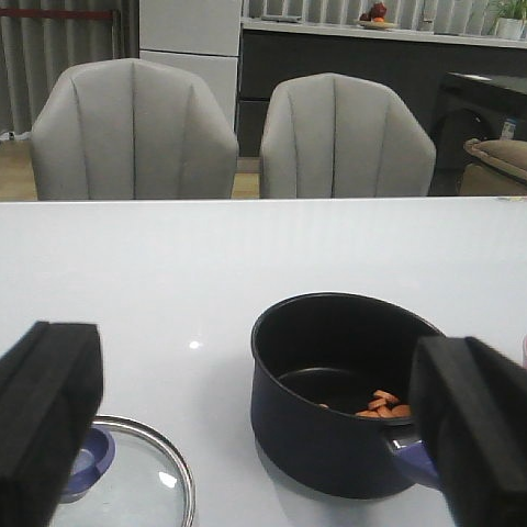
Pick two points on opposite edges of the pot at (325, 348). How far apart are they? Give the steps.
Actual size ≈ 17.3 cm
Edge pixels: (325, 492), (352, 294)
Size in pixels = √((352 − 325)² + (492 − 294)²) = 200 px
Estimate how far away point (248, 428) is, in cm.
46.4
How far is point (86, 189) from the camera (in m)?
1.31
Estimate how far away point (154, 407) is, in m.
0.48
